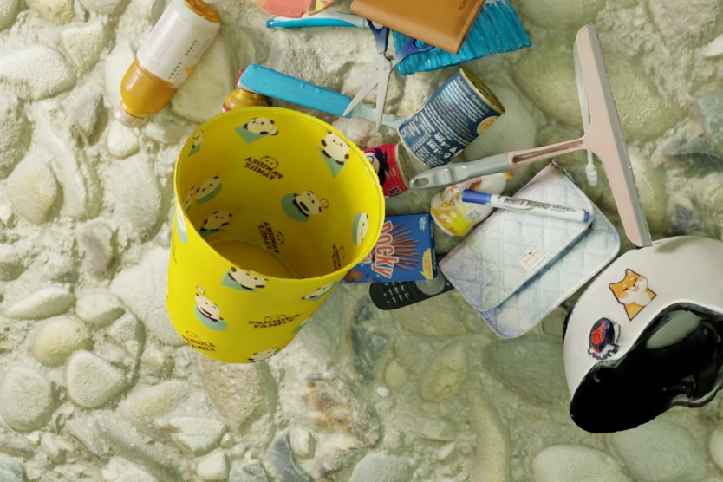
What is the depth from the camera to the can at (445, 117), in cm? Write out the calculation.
Edge pixels: (413, 155), (487, 86)
Real span across the line of sight: about 12.1 cm
Span in pixels = sqrt((487 - 413)^2 + (155 - 86)^2) = 101 px
Focal length: about 800 px
Distance from the camera = focal length * real span / span in pixels = 800 * 12.1 / 101 = 95.8 cm
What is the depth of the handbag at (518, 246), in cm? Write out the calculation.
Edge pixels: (471, 307), (592, 202)
Real span across the line of sight: about 19.1 cm
Span in pixels = sqrt((592 - 471)^2 + (307 - 202)^2) = 160 px
Distance from the camera = focal length * real span / span in pixels = 800 * 19.1 / 160 = 95.5 cm
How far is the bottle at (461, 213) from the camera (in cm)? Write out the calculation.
Edge pixels: (442, 230), (512, 171)
Real span across the line of sight: about 11.3 cm
Span in pixels = sqrt((512 - 442)^2 + (230 - 171)^2) = 92 px
Distance from the camera = focal length * real span / span in pixels = 800 * 11.3 / 92 = 98.3 cm
